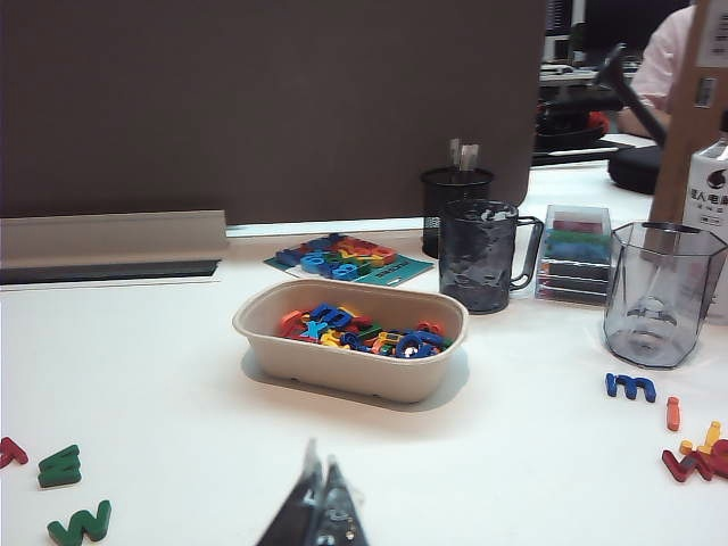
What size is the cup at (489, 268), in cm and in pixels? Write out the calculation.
Physical span ≈ 11.5 cm
Endpoints: (488, 311), (492, 200)
Apparent span = √((492 - 488)² + (311 - 200)²) = 111 px
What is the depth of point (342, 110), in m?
0.667
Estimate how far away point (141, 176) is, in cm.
69.0
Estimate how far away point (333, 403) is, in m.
0.392
